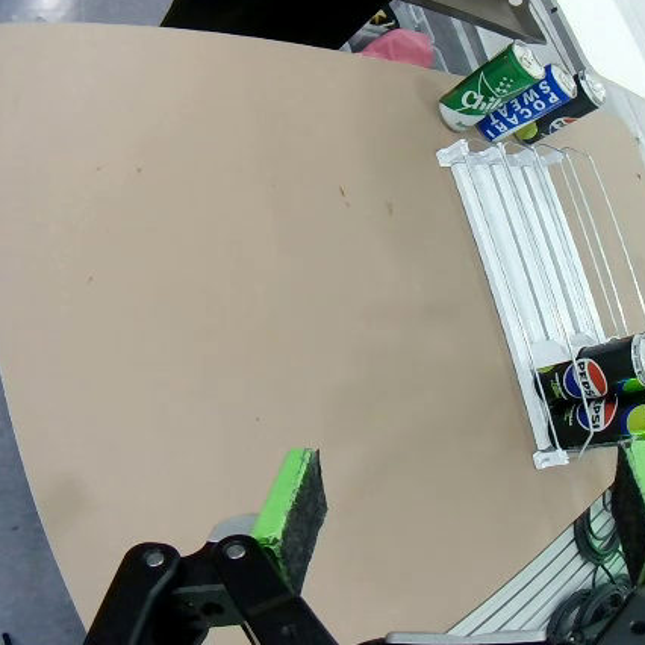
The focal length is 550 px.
Estimate the real-world distance between the can near (514, 70) and the rack near (527, 194).
(A) 19.8 centimeters (B) 11.2 centimeters
=> (A) 19.8 centimeters
To pick up the can near (514, 70), how wide is it across?
(A) 4.5 centimeters (B) 7.3 centimeters
=> (A) 4.5 centimeters
How far does the rack near (527, 194) lie from the point of view of this shot?
(A) 35.2 centimeters (B) 141.9 centimeters (C) 70.7 centimeters
=> (C) 70.7 centimeters
